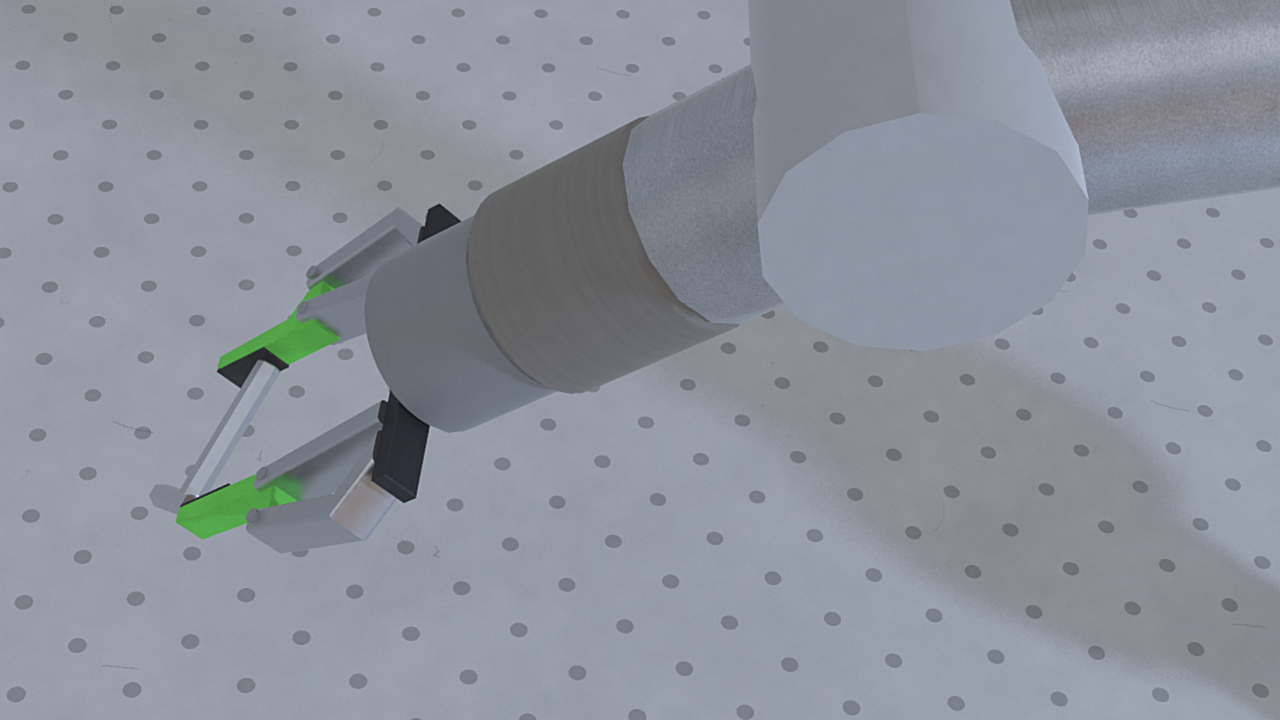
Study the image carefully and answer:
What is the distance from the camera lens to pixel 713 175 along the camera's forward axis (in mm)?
566

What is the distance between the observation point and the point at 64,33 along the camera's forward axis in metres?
1.13

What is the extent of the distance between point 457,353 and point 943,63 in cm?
17.4

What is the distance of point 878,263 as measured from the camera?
54.5 centimetres

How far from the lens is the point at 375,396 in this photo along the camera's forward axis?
0.99 meters

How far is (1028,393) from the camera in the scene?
1030 mm

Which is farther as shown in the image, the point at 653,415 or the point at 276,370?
the point at 653,415

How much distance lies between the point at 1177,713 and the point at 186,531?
42.0cm

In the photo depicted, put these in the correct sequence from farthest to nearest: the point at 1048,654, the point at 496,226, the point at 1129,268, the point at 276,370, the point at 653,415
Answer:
the point at 1129,268 > the point at 653,415 > the point at 1048,654 > the point at 276,370 > the point at 496,226

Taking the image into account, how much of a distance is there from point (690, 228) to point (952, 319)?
0.234 ft

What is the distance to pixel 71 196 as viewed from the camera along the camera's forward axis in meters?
1.05

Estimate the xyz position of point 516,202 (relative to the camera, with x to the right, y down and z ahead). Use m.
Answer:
(-0.034, -0.044, 0.610)

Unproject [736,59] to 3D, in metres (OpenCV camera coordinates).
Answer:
(0.051, -0.159, 1.171)

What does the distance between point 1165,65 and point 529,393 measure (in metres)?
0.20

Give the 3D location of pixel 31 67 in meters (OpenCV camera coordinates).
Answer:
(-0.305, -0.147, 1.108)

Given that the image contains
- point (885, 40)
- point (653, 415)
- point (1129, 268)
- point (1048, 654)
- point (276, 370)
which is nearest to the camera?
point (885, 40)

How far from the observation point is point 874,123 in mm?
511

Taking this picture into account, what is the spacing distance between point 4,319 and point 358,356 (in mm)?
159

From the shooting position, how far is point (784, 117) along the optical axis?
535 millimetres

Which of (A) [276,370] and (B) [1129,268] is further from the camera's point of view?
(B) [1129,268]

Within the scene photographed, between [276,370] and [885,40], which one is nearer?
[885,40]

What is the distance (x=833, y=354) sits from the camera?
3.392 feet
